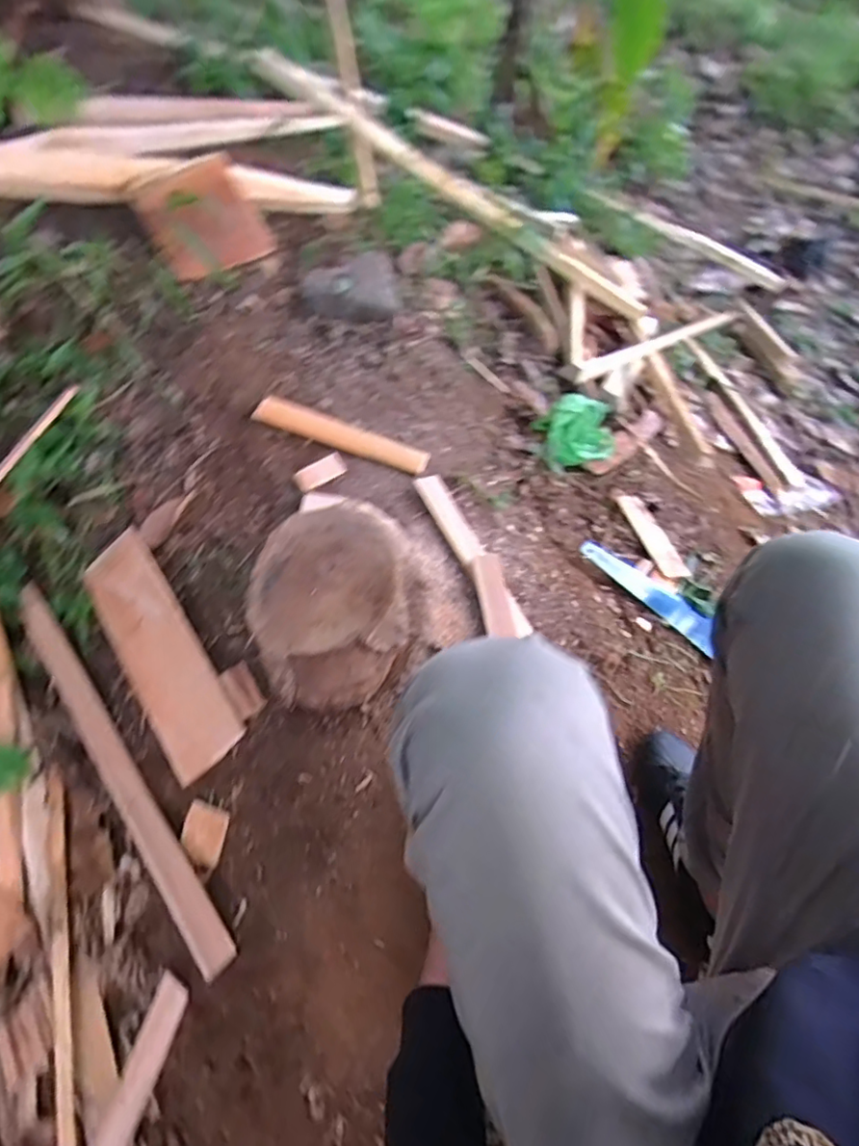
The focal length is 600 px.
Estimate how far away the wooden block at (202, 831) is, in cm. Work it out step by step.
Endpoints: (213, 805), (195, 866)
Physical size ≈ 7.9 cm
Size in pixels = √((213 − 195)² + (866 − 805)²) = 64 px
Depth = focal length × physical size ÷ size in pixels = 600 × 7.9 ÷ 64 = 74.1 cm
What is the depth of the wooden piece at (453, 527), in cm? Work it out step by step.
Endpoints: (422, 477), (474, 559)
Physical size ≈ 14.8 cm
Size in pixels = √((474 − 422)² + (559 − 477)²) = 97 px
Depth = focal length × physical size ÷ size in pixels = 600 × 14.8 ÷ 97 = 91.5 cm
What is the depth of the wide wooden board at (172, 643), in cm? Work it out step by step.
Endpoints: (106, 549), (217, 764)
Physical size ≈ 34.2 cm
Size in pixels = √((217 − 106)² + (764 − 549)²) = 242 px
Depth = focal length × physical size ÷ size in pixels = 600 × 34.2 ÷ 242 = 84.8 cm
